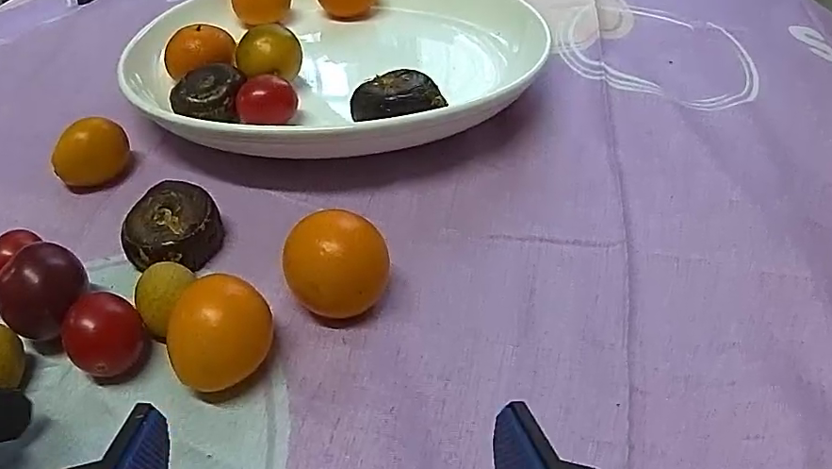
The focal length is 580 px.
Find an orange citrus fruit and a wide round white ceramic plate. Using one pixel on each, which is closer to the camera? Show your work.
Orange citrus fruit: pixel (337, 264), depth ≈ 19.3 cm
Wide round white ceramic plate: pixel (448, 26), depth ≈ 37.1 cm
Comparison: 19.3 < 37.1
Closer to the camera: orange citrus fruit
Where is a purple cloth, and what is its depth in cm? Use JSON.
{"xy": [709, 247], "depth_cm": 21.3}
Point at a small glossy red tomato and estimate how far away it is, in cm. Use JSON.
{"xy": [102, 325], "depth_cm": 18.9}
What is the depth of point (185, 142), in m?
0.306
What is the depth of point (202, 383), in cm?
18.2
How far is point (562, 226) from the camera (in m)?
0.234
